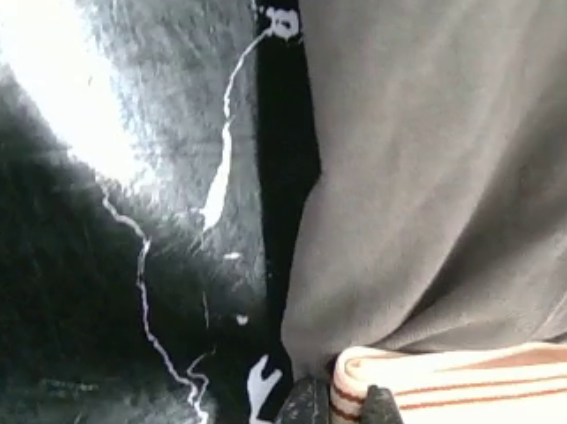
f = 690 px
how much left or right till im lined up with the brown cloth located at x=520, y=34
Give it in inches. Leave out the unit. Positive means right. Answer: 1.4
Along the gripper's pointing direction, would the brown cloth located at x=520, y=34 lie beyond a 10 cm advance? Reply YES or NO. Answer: NO.
